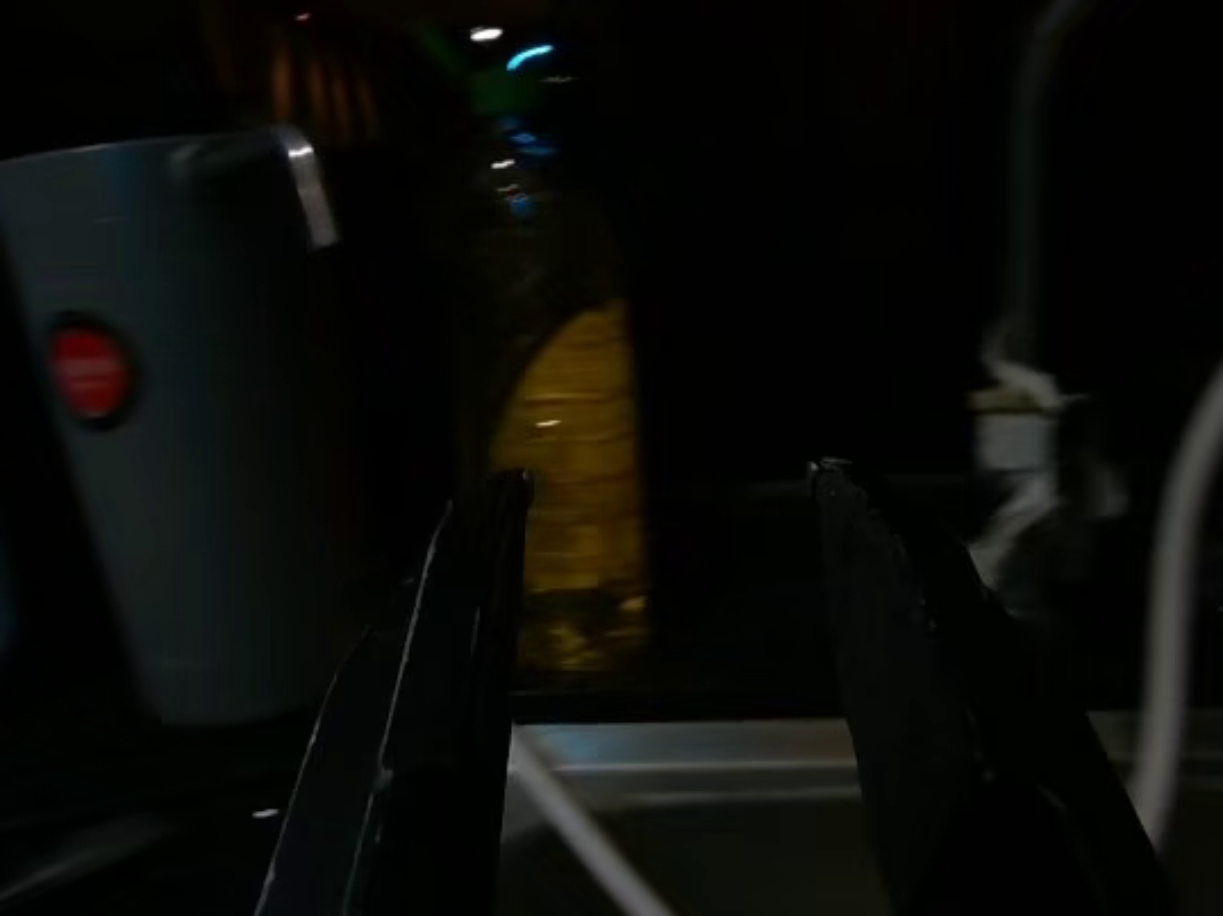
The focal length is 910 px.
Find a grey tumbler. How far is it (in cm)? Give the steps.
Position in the image: (132, 417)
Edge pixels: (144, 141), (228, 723)
Span in the image = √((228 - 144)² + (723 - 141)²) = 588 px
True span ≈ 23.6 cm
Distance = focal length × true span / span in the image = 910 × 23.6 / 588 = 36.5 cm
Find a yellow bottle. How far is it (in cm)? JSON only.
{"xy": [564, 462], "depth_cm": 40.4}
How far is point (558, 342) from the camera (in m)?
0.394
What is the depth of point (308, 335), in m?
0.370
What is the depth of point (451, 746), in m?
0.065
